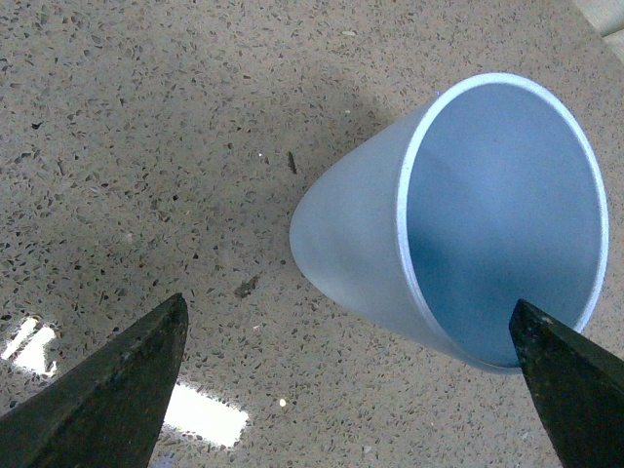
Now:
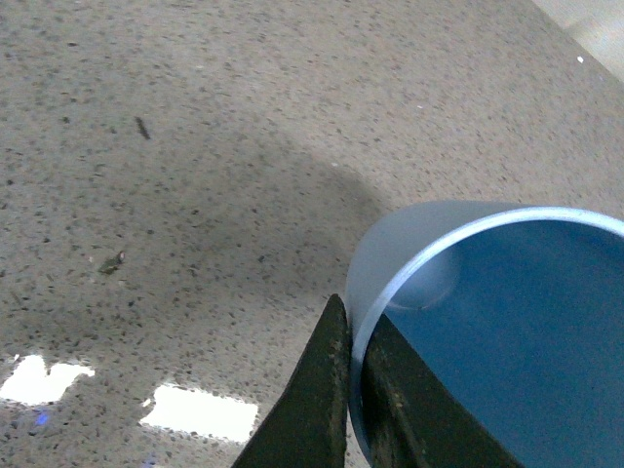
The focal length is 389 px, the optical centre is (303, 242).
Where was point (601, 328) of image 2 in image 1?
out of view
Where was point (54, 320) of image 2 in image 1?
[190, 334]
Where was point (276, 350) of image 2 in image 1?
[372, 394]
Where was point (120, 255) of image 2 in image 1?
[255, 281]
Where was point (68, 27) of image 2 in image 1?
[245, 61]
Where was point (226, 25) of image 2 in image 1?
[374, 76]
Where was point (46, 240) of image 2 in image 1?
[196, 256]
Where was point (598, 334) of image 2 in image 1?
out of view
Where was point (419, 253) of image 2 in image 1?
moved
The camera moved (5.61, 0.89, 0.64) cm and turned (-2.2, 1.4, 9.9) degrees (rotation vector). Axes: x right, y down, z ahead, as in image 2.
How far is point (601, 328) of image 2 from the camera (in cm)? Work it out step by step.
Match in image 1: out of view, so can't triangulate
Depth ≈ 10.7 cm
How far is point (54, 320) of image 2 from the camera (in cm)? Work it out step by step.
Match in image 1: (190, 334)
Lens distortion: small
Corrected for the turn = (190, 334) rotated by (2.2, -1.4, -9.9) degrees = (197, 338)
Disparity in x = 197 - 54 = 143 px
Pixels from centre = 197 - 303 = -106 px
Depth = (focal length * move right - pixels from centre * move ahead) / disparity = (389 * 5.61 - (-106) * 0.64) / 143 = (2182.29 - (-67.84)) / 143 = 2250.13 / 143 = 15.7 cm
